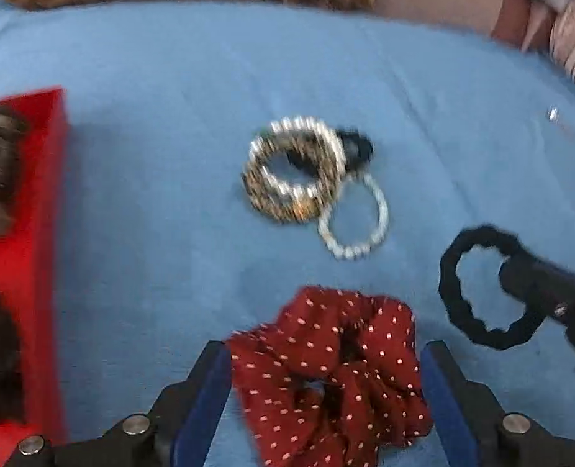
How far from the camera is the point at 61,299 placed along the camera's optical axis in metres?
0.164

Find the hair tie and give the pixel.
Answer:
[491, 292]

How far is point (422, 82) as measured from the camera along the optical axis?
0.372 m

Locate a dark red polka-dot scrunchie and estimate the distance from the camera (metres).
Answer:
(330, 392), 0.131 metres

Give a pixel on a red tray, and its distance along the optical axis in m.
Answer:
[48, 218], 0.173 m

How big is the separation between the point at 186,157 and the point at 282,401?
169mm

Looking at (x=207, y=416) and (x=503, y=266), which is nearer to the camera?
(x=207, y=416)

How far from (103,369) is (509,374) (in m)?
0.209

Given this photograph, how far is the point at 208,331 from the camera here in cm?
17.0

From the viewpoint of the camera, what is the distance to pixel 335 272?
204mm

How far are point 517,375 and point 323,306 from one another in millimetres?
131

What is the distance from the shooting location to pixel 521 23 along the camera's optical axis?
0.550m

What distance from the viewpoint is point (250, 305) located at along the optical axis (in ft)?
0.598

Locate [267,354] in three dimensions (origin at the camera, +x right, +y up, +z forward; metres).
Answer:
(-0.008, -0.045, 0.137)

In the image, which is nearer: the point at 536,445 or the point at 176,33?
the point at 536,445

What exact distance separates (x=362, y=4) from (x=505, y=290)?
0.500m

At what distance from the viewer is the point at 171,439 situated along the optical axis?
0.068 m

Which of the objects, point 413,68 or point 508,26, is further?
point 508,26

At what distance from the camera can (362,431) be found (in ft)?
0.379

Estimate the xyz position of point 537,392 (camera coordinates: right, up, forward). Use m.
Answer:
(0.141, -0.091, 0.170)
